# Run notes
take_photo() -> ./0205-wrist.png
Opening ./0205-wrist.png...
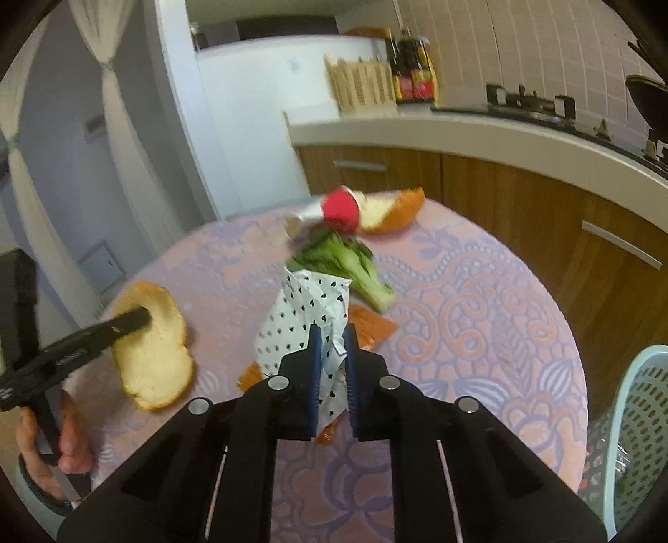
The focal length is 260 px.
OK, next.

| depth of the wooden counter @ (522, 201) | 267 mm |
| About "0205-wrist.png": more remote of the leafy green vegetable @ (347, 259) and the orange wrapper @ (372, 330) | The leafy green vegetable |
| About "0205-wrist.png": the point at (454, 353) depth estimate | 152 mm |
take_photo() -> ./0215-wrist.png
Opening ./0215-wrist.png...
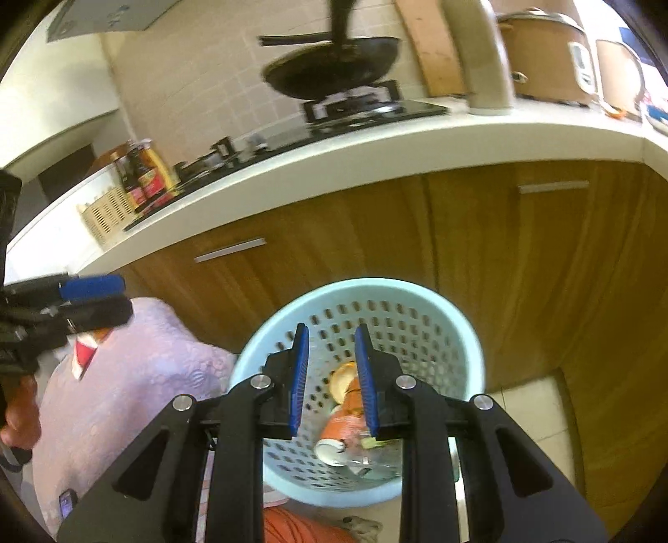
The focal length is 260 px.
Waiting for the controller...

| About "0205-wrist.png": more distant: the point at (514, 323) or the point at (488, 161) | The point at (488, 161) |
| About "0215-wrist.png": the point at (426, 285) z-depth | 396 mm |
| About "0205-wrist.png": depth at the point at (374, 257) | 250 mm |
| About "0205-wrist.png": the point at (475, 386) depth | 129 mm |
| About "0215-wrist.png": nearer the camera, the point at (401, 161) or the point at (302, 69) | The point at (401, 161) |
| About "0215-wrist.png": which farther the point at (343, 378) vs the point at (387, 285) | The point at (343, 378) |
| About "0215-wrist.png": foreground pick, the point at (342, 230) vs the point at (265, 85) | The point at (342, 230) |
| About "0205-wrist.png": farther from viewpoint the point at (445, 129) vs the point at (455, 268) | The point at (445, 129) |
